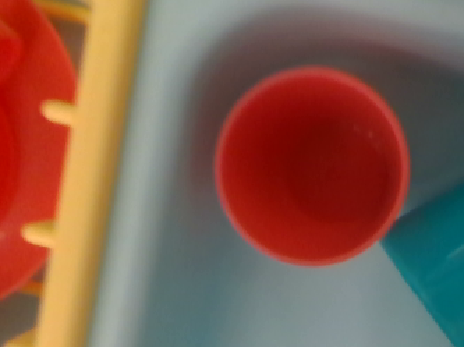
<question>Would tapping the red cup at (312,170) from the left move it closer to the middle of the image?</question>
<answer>No</answer>
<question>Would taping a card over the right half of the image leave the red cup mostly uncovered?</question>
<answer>No</answer>
